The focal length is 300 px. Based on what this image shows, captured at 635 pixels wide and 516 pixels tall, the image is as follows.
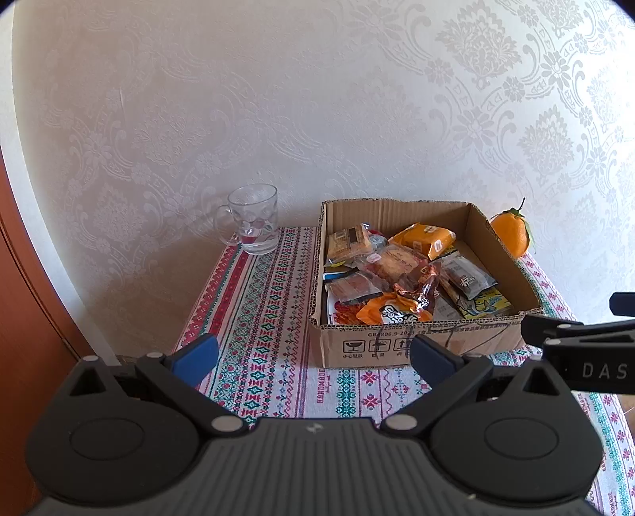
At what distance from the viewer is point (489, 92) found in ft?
1.199

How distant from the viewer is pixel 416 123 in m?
0.415

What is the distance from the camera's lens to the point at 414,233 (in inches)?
16.61

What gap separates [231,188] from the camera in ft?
1.627

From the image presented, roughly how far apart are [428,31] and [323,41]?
16.5 centimetres

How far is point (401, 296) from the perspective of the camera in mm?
315

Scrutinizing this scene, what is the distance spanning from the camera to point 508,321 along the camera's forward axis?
0.246 m

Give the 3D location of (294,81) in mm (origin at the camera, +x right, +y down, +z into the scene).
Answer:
(-30, -282, 388)

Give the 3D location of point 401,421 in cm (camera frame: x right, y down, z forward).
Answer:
(2.0, 3.6, 6.0)

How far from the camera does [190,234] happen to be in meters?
0.554

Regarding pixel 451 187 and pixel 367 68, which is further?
pixel 451 187

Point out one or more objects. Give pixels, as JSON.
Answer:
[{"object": "clear glass mug", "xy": [252, 218]}]

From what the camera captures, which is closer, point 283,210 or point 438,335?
point 438,335

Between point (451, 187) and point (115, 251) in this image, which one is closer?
point (451, 187)

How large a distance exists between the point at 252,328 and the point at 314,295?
4.21 inches

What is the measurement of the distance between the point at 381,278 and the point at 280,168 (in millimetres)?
252

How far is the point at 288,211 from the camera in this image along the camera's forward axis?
519mm

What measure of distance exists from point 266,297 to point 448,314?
23.3 centimetres
